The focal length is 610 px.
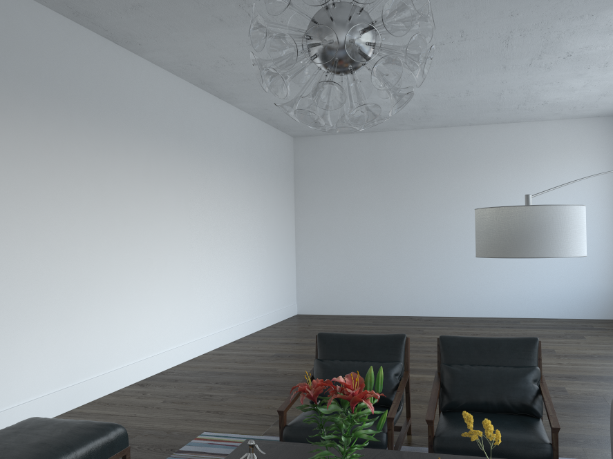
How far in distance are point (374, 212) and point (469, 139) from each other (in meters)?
2.01

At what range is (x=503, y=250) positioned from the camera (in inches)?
94.0

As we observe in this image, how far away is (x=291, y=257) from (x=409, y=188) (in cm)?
240

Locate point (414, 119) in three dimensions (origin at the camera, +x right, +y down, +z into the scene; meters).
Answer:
(1.71, -1.74, 9.72)

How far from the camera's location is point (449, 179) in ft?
34.2

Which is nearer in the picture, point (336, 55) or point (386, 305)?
point (336, 55)

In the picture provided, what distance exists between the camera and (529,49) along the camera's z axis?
6170 mm

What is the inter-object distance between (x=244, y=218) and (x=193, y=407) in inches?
163

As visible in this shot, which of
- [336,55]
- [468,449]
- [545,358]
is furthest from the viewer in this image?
[545,358]

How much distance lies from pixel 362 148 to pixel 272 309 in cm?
327

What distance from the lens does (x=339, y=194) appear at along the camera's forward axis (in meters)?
10.9

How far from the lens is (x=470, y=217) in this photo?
10322mm

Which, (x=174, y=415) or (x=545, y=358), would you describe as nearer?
(x=174, y=415)

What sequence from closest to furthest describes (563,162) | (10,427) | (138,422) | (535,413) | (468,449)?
(10,427) → (468,449) → (535,413) → (138,422) → (563,162)

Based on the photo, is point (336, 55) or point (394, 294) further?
point (394, 294)

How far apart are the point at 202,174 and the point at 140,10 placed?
2.75 metres

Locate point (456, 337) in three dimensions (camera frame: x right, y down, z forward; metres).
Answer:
(0.99, 0.72, 4.06)

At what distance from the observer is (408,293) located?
1059 centimetres

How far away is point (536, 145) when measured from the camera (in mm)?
10051

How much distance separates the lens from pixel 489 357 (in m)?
3.94

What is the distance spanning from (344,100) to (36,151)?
372 centimetres

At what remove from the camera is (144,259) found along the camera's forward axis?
613cm

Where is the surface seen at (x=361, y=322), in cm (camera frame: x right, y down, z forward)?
(88, 150, 986)
